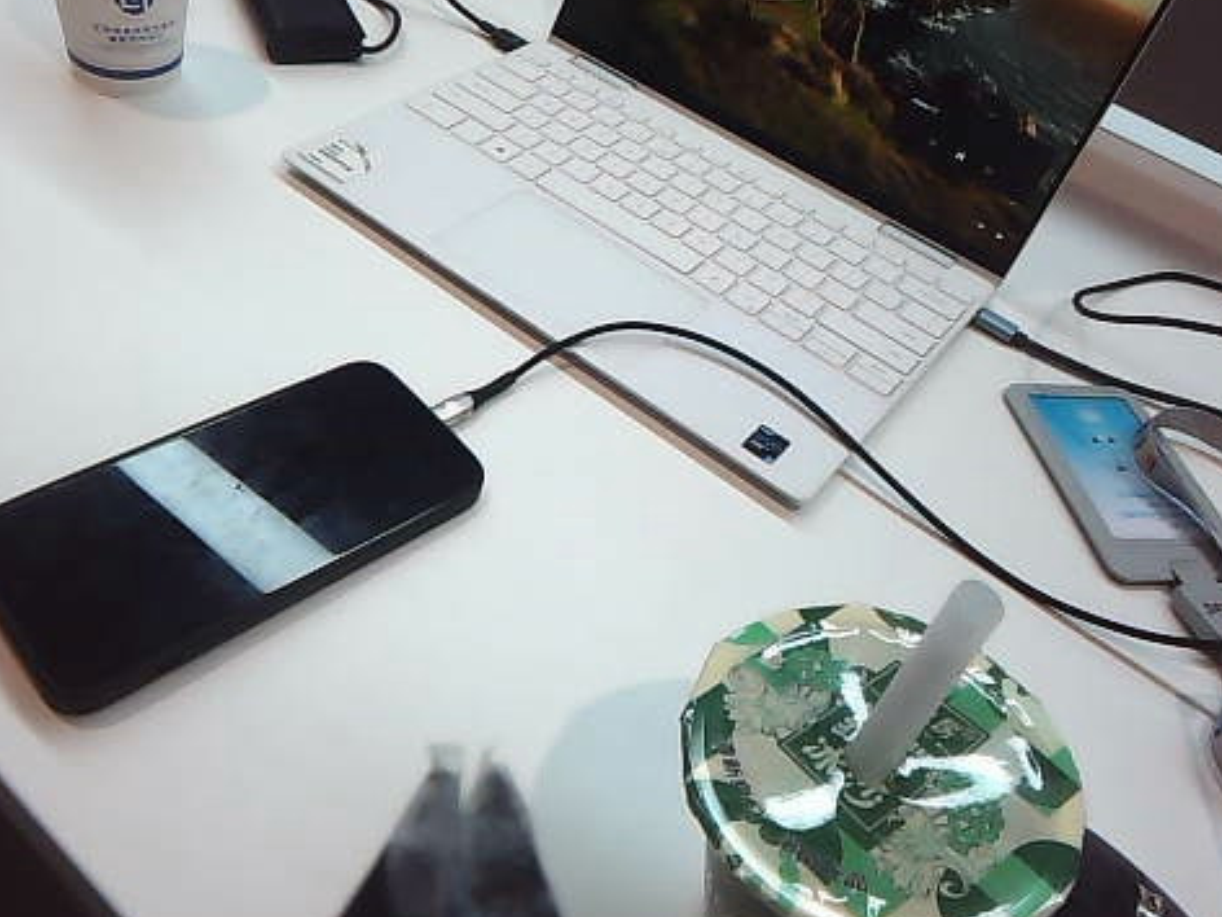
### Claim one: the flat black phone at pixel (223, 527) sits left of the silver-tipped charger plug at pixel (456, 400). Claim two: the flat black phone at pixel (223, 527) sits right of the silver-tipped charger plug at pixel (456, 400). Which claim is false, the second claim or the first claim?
the second claim

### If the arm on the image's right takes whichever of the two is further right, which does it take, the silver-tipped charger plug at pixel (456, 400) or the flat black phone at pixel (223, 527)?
the silver-tipped charger plug

